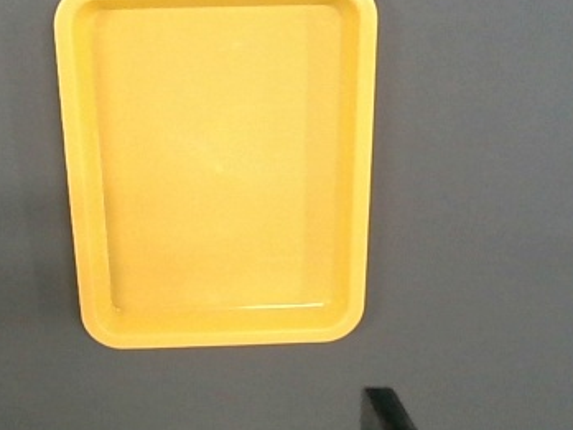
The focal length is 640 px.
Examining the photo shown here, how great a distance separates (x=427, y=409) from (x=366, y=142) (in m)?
0.307

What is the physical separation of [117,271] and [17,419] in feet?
0.661

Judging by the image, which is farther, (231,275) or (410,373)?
(410,373)

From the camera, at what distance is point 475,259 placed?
65.0cm

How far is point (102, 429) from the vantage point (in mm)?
658

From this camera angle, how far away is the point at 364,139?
56.6cm

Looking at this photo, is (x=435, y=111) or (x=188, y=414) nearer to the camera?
(x=435, y=111)

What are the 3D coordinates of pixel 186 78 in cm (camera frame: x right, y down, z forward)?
(-8.8, -12.0, 55.1)

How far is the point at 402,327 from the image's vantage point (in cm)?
66.4

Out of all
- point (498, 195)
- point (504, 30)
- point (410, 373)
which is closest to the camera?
point (504, 30)

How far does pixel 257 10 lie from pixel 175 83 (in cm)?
9.5

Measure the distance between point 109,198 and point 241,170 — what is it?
0.125m

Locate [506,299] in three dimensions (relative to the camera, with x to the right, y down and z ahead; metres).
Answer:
(0.216, 0.083, 0.668)

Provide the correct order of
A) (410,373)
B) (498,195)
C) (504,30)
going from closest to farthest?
(504,30) → (498,195) → (410,373)

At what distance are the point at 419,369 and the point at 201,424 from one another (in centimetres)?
23.2

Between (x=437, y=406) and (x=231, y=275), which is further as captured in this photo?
(x=437, y=406)

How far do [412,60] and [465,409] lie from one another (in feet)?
1.222

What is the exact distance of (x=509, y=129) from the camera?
61.0 centimetres

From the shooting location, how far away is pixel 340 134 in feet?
1.927

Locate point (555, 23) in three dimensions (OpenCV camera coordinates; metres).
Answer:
(0.235, -0.169, 0.585)

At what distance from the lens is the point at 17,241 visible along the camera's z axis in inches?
22.84

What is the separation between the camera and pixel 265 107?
0.570 metres

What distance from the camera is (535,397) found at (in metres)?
0.711
